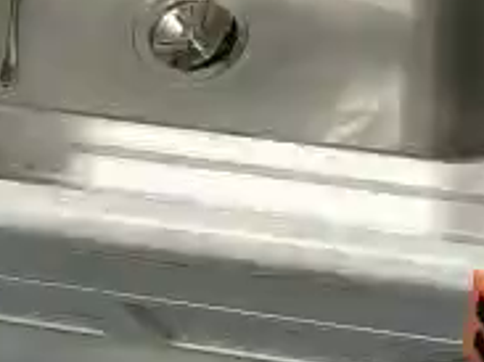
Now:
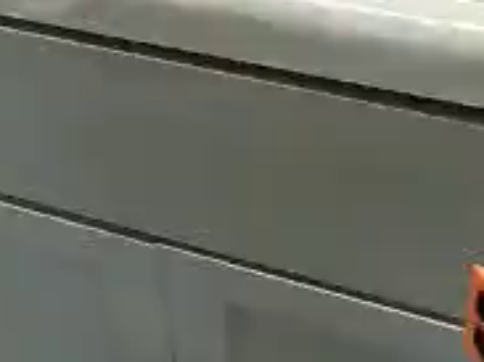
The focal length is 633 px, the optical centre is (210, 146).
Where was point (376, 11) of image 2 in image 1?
[149, 228]
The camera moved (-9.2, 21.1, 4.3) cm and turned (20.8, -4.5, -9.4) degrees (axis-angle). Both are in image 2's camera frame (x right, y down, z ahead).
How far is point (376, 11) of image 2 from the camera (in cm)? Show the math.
Match in image 1: (149, 228)
Lens distortion: small
With the camera's turn undone = (149, 228) rotated by (-20.8, 4.5, 9.4) degrees = (160, 474)
Parallax in y = 474 − 11 = 463 px
Pixels from centre = 474 − 146 = 328 px
Depth = (focal length × move down − pixels from centre × move ahead) / parallax = (633 × 21.1 − 328 × 4.3) / 463 = (13356.3 − 1410.4) / 463 = 11945.9 / 463 = 25.8 cm
